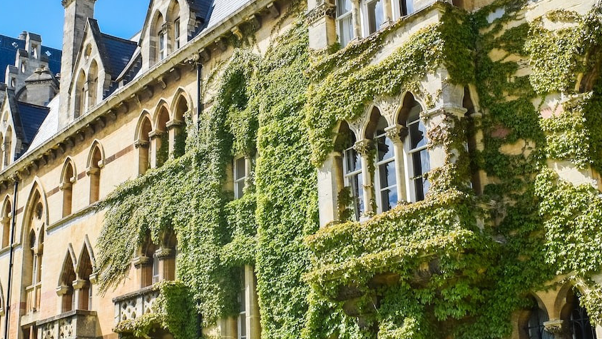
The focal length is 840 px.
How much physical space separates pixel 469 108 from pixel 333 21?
4.69 m

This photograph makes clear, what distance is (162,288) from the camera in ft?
75.0

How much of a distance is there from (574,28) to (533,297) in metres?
4.95

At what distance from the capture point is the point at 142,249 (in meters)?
25.6

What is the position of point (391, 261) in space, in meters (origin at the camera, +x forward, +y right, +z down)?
(16.39, 1.72, 1.78)

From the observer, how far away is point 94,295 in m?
27.1

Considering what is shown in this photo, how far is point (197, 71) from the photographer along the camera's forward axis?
2499 cm

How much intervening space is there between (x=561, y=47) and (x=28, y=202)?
23.5 m

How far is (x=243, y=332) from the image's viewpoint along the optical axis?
21500 mm

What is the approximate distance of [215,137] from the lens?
76.5ft

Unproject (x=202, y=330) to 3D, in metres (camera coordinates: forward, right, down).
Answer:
(22.08, -2.61, 4.28)

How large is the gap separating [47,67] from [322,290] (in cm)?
3329

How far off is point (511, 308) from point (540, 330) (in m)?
0.68

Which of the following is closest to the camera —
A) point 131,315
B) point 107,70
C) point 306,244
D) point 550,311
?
point 550,311

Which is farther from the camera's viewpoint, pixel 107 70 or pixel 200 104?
pixel 107 70

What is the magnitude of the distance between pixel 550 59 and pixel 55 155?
20.9 m

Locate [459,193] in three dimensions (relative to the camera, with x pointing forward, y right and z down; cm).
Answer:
(1591, 291, 44)

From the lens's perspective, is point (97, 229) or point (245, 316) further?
point (97, 229)

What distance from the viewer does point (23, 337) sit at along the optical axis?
3124 cm

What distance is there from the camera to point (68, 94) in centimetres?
3220

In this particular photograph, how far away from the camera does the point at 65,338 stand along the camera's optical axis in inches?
1045

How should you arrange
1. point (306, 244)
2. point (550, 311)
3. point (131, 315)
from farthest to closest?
point (131, 315)
point (306, 244)
point (550, 311)
